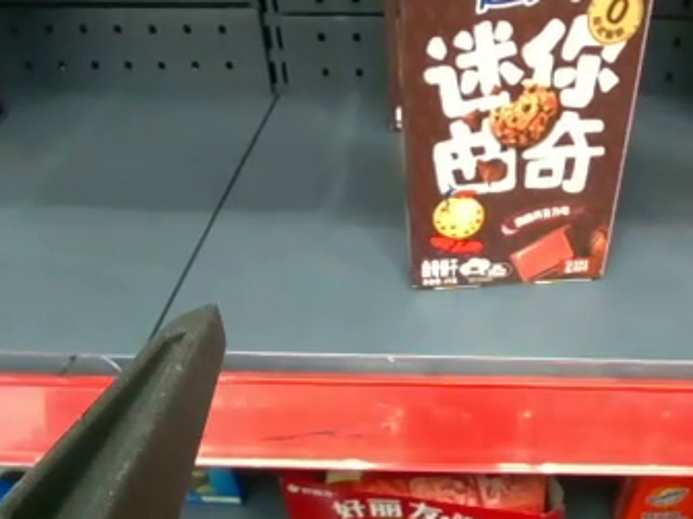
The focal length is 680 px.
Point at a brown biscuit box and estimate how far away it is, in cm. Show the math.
Position in the image: (518, 123)
Edge pixels: (404, 133), (627, 133)
Apparent size = 627 - 404 = 223 px
Physical size: about 8.8 cm
Depth = focal length * physical size / apparent size = 680 * 8.8 / 223 = 26.8 cm
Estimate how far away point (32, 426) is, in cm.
27.6
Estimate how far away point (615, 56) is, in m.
0.247
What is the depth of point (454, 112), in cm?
25.9
